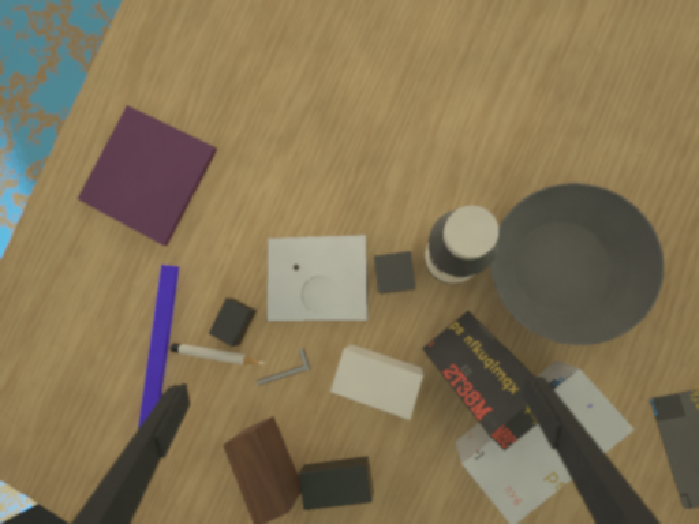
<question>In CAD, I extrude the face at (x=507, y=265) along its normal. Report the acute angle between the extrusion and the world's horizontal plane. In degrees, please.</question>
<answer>42°</answer>
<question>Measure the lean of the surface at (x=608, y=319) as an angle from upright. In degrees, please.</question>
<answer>37°</answer>
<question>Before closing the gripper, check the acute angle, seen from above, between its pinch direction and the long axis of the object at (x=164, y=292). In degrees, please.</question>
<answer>83°</answer>
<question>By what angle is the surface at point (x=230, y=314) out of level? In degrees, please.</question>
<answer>0°</answer>
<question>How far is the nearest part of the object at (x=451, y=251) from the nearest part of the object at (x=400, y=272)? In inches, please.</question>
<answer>0.5 in</answer>
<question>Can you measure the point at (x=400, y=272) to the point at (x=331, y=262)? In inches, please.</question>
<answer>2.7 in</answer>
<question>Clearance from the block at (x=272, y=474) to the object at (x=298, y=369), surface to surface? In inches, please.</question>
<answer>1.2 in</answer>
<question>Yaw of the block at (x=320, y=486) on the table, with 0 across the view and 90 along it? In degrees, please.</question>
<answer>10°</answer>
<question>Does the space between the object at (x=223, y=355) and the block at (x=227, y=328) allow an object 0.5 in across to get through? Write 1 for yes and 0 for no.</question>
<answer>0</answer>
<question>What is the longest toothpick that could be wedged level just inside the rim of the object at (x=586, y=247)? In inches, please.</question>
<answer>4.8 in</answer>
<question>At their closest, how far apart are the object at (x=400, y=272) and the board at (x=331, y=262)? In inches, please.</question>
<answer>0.3 in</answer>
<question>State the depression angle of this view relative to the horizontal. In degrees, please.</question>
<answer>80°</answer>
